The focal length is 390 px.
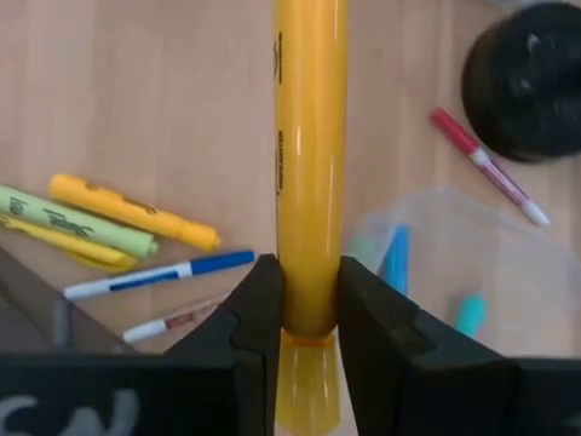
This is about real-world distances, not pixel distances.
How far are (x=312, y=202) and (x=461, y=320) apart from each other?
10.46 inches

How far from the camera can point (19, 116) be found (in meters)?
0.261

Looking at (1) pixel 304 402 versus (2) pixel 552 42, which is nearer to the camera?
(1) pixel 304 402

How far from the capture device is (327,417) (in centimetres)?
10.5

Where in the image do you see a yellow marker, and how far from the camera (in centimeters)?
(306, 159), 9.4 centimeters

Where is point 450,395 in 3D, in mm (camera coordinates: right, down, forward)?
(20, 22, 50)

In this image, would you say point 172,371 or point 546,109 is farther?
point 546,109

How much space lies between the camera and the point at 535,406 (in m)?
0.037

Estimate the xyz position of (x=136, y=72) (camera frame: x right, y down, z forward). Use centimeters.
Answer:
(-11.3, -10.6, 28.0)

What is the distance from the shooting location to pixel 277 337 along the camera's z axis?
77 mm

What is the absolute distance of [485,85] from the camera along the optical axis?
0.318 m

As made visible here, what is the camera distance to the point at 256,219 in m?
0.294

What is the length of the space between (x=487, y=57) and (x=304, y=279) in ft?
0.992

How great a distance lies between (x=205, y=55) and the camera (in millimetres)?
292

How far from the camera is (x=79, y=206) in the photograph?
262 mm

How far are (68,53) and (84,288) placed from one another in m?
0.166

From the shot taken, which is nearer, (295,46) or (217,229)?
(295,46)

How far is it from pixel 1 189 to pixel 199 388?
0.287m
